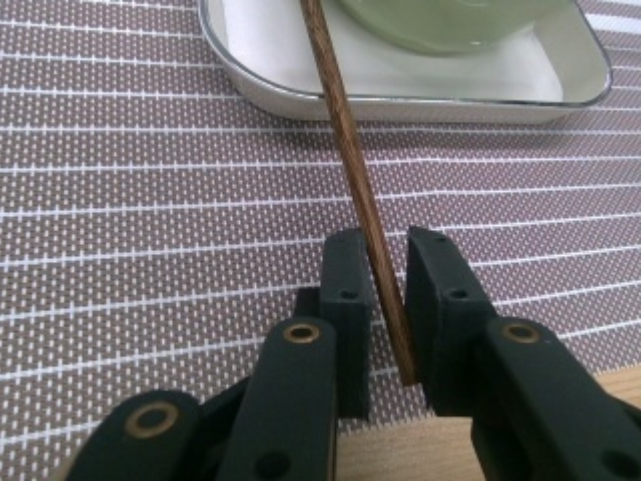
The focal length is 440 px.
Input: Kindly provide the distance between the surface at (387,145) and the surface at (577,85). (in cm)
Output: approximately 9 centimetres
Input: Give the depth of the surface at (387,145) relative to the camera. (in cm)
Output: approximately 14 centimetres
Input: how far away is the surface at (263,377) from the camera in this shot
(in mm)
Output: approximately 61 millimetres
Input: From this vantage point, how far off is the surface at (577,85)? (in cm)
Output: approximately 17 centimetres
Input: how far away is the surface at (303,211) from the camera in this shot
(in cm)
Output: approximately 13 centimetres
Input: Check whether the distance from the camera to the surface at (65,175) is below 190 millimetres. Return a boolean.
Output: true
